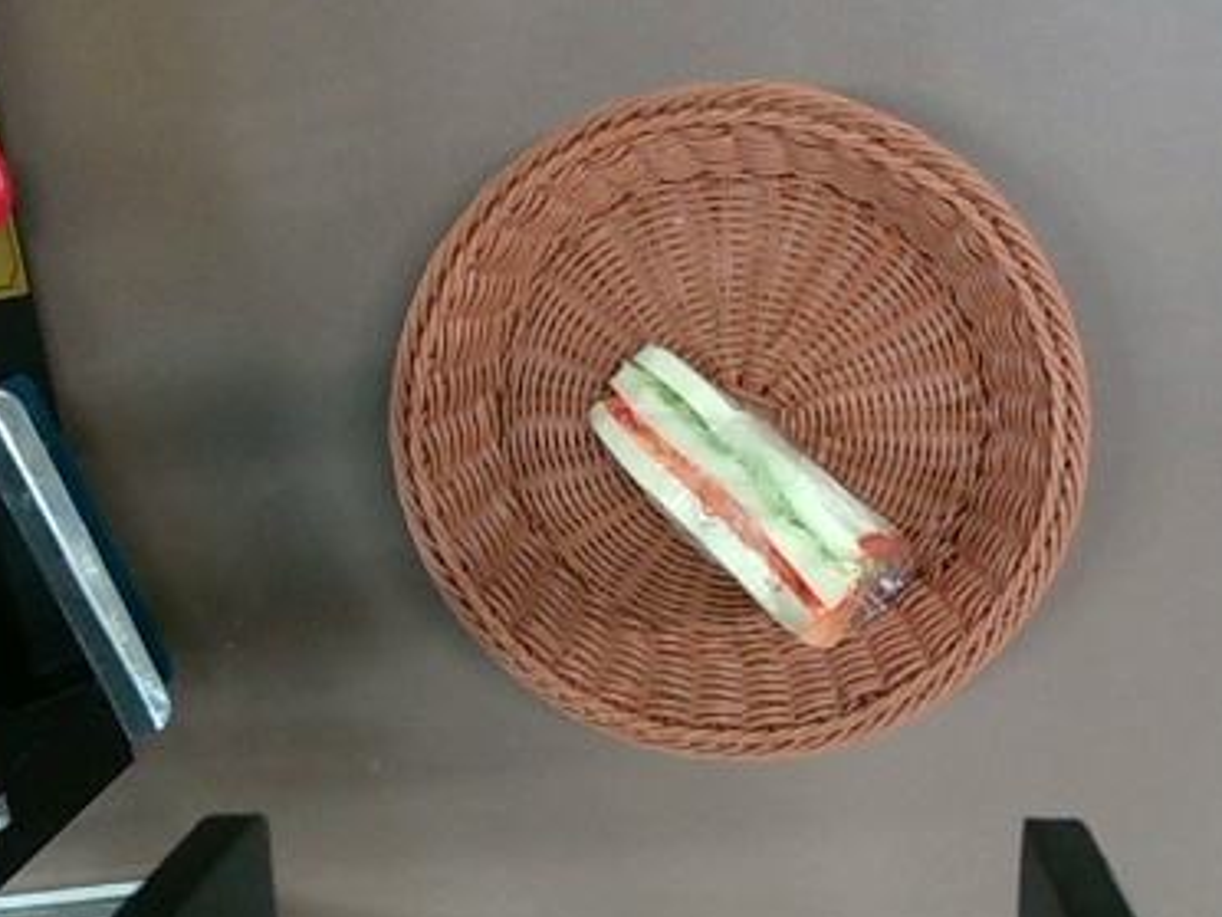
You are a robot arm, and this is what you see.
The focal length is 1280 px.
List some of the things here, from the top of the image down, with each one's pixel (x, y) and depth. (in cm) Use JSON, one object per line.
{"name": "brown wicker basket", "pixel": [822, 258], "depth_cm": 55.1}
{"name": "wrapped sandwich", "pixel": [783, 527], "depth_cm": 49.0}

